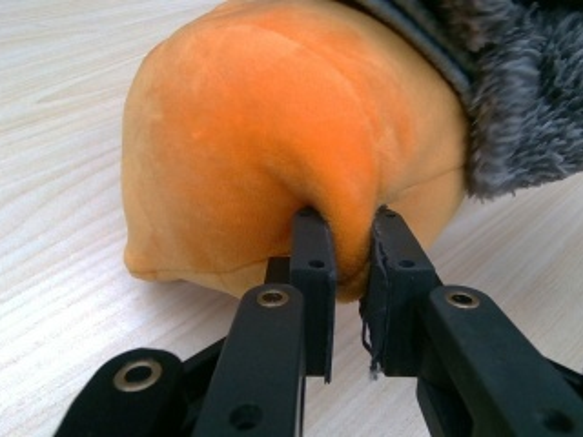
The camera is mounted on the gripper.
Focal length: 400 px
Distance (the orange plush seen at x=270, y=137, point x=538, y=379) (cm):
6.4
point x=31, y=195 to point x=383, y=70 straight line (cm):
17.4
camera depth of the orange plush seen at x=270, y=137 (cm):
8.6
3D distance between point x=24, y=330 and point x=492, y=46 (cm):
19.2
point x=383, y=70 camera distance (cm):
10.4
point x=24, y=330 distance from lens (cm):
15.8
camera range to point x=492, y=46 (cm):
10.9
